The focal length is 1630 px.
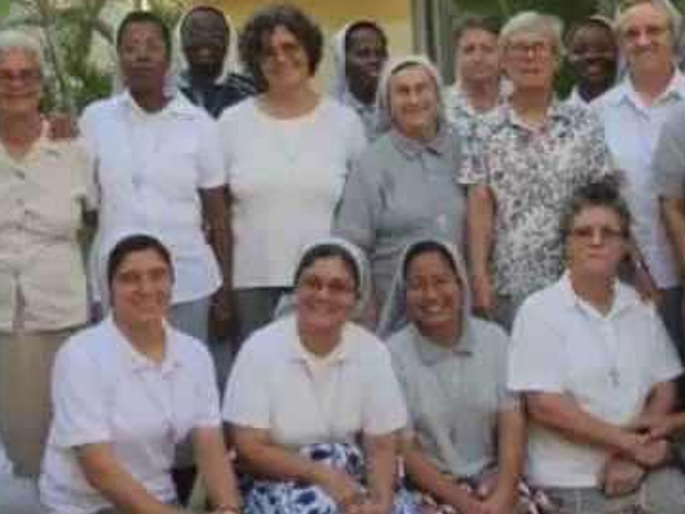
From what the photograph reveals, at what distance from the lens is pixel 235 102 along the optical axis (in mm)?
6566

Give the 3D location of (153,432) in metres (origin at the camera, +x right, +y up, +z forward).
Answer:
(-0.55, -0.51, 4.78)

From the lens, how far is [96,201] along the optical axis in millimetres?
5421

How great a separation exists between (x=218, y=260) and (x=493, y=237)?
3.12ft

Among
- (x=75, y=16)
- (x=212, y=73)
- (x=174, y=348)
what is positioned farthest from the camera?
(x=75, y=16)

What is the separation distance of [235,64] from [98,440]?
9.47 feet

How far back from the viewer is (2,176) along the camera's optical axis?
5.20 metres

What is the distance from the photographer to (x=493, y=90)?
231 inches

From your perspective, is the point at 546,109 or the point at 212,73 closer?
the point at 546,109

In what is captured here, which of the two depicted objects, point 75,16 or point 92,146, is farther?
point 75,16

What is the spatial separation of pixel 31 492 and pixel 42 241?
0.88 m

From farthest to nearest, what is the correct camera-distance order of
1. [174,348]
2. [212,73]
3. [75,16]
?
[75,16] → [212,73] → [174,348]

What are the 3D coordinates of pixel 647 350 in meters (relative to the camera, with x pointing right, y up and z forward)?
(0.97, -0.30, 5.16)

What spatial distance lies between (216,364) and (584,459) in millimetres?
1408

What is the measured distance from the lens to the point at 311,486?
4.83 meters

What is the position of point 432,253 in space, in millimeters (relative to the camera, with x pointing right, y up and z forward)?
(279, 12, 5073)

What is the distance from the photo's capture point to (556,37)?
18.0ft

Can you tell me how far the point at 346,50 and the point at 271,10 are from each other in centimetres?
133

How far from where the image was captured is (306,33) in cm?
559

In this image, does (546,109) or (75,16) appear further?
(75,16)

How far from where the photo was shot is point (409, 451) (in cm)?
510

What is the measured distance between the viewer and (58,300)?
524 centimetres

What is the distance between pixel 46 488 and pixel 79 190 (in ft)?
3.27
